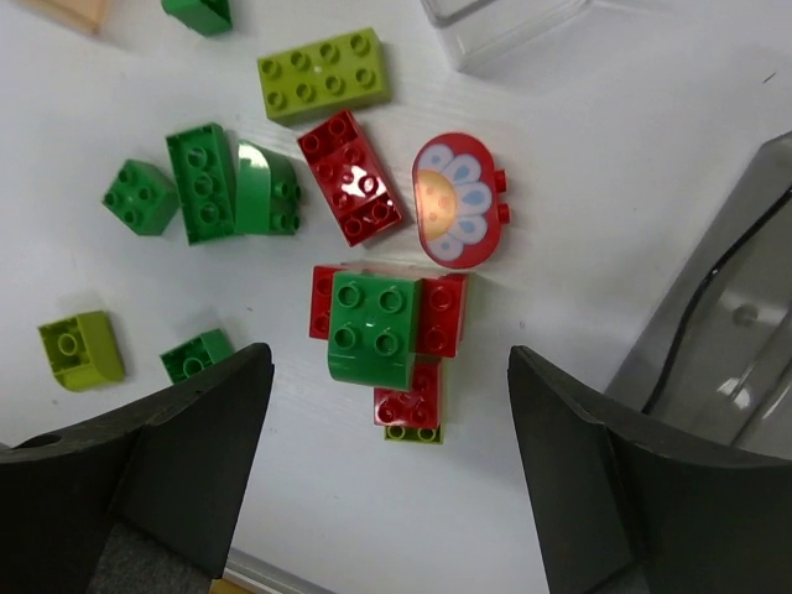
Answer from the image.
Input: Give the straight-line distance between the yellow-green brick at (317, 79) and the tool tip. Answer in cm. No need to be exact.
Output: About 16 centimetres.
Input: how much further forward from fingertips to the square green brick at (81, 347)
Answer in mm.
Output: About 80 millimetres.
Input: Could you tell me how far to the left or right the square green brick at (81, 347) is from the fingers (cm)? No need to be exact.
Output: Left 19 centimetres.
